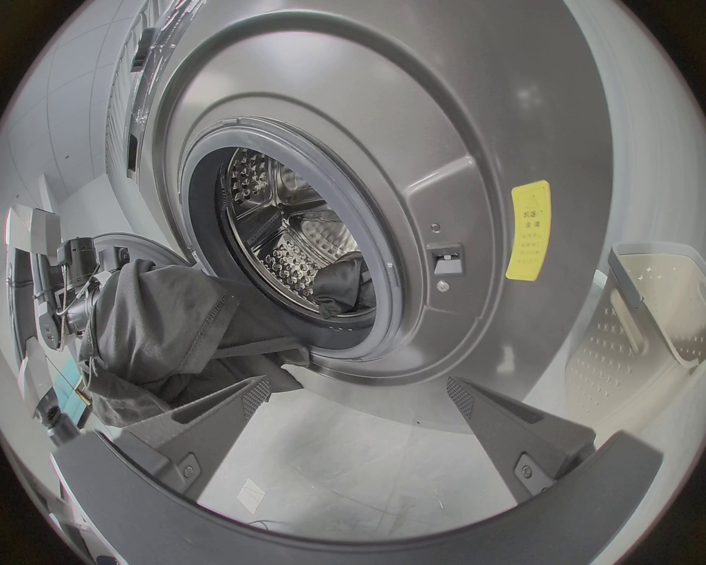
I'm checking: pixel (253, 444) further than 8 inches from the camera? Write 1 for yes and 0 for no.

1

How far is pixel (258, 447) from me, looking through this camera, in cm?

44.8

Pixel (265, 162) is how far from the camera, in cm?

42.2

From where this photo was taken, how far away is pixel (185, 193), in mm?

171

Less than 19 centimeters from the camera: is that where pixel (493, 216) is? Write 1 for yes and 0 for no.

1

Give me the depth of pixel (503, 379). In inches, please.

5.9

